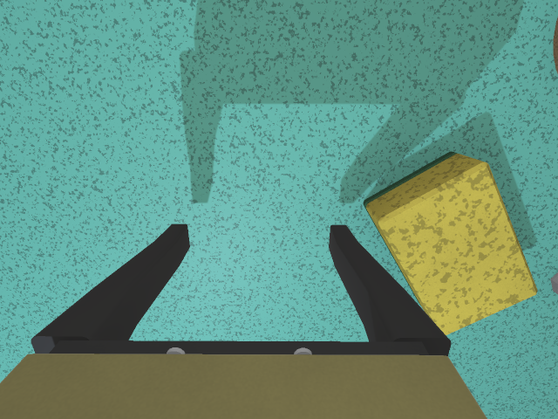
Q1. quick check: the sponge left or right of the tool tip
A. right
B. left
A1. A. right

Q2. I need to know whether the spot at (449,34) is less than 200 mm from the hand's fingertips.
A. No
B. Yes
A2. B. Yes

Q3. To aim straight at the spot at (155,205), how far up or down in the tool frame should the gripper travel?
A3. up 7 mm

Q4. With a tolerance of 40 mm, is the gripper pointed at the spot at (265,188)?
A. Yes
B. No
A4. A. Yes

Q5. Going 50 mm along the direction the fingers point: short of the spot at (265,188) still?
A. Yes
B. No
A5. B. No

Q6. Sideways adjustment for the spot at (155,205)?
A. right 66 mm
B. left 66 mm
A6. B. left 66 mm

